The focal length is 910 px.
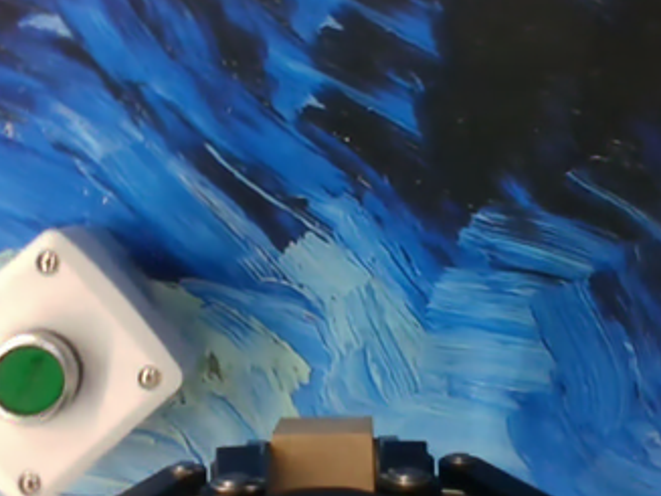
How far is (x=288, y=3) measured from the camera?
376mm

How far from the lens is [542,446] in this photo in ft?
1.269

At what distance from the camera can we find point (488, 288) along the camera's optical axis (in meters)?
0.382

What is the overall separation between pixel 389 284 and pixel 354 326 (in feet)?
0.075

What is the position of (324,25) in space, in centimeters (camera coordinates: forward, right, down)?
(37.6, -0.3, -9.3)

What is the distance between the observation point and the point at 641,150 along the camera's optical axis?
38.3 centimetres

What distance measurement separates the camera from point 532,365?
1.261ft

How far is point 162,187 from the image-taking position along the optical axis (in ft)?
1.239

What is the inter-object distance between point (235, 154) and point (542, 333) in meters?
0.148

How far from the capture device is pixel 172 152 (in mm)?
377

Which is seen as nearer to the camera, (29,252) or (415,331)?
(29,252)

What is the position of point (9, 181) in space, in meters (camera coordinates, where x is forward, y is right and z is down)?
(0.376, -0.132, -0.027)

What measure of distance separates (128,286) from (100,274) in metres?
0.015

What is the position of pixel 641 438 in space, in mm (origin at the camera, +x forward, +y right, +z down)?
(388, 131, 80)

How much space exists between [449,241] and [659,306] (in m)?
0.093

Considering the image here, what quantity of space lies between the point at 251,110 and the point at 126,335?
116 mm

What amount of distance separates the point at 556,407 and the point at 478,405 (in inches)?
1.30

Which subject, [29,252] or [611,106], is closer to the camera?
[29,252]

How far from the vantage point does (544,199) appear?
38.2 cm

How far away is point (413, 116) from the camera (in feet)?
1.244

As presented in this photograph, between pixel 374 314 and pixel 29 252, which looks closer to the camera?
pixel 29 252
